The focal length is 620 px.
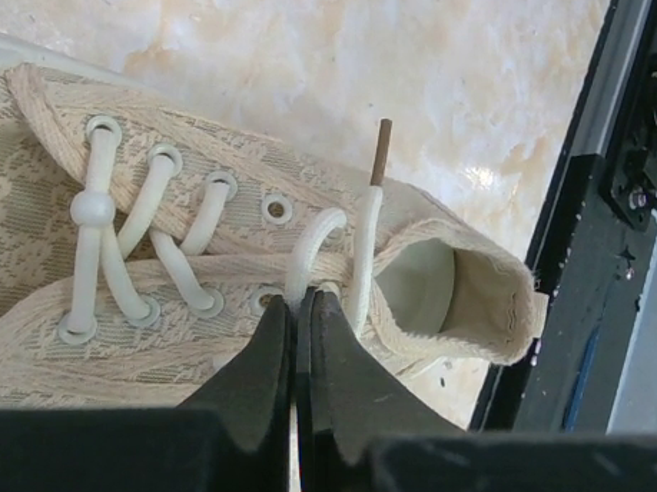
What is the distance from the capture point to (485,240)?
20.7 centimetres

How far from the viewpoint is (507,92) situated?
1.152ft

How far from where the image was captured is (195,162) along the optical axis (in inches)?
6.23

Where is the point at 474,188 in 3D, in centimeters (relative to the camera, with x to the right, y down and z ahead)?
(7.8, -3.1, 33.5)

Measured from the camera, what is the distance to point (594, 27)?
0.418 metres

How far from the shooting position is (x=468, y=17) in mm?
322

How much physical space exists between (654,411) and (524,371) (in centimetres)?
20.4

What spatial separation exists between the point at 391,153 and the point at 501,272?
0.315ft

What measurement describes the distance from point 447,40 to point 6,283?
242 millimetres

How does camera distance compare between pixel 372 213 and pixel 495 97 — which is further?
pixel 495 97

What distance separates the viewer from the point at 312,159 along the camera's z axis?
0.591 feet

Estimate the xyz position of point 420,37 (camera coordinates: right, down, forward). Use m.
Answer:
(0.044, -0.100, 0.296)

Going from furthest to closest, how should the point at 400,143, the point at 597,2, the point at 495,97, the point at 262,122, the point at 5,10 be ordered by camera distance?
the point at 597,2 > the point at 495,97 > the point at 400,143 > the point at 262,122 > the point at 5,10

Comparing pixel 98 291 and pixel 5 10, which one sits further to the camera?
pixel 5 10

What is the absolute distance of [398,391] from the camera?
0.296ft

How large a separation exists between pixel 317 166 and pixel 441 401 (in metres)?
0.193

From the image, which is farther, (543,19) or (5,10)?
(543,19)

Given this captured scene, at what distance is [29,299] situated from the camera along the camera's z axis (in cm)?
13.6

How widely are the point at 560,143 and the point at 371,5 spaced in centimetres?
18.5

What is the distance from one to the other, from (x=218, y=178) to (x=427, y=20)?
0.598ft

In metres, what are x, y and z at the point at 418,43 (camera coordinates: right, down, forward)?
(0.043, -0.097, 0.296)

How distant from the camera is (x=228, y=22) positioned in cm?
22.2

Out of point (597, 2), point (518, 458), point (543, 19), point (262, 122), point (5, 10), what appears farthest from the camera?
point (597, 2)
